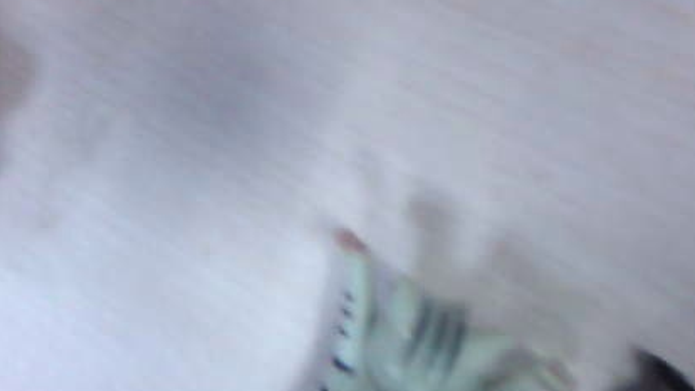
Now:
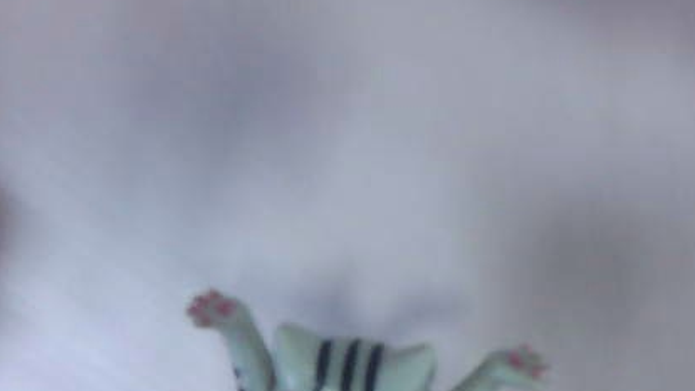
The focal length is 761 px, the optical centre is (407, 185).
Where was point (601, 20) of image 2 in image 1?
out of view
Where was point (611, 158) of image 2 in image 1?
[594, 3]
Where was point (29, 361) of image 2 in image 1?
[22, 215]
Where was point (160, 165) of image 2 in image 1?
[154, 16]
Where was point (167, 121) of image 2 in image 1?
out of view
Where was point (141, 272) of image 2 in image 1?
[134, 124]
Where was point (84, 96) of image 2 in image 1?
out of view
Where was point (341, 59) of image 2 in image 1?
out of view
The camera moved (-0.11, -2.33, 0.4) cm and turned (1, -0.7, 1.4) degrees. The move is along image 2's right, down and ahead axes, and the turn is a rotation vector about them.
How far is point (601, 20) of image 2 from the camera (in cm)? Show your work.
In image 1: out of view, so can't triangulate
Depth ≈ 11.4 cm
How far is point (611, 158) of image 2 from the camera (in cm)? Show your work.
In image 1: (594, 3)
Lens distortion: small
Without the rotation = (594, 3) rotated by (-1, 0.7, -1.4) degrees = (599, 12)
Parallax in y = 12 - 158 = -146 px
Pixels from centre = 12 - 185 = -173 px
Depth = (focal length * move down - pixels from centre * move ahead) / parallax = (761 * (-2.33) - (-173) * 0.4) / (-146) = (-1773.13 - (-69.2)) / (-146) = -1703.93 / (-146) = 11.7 cm
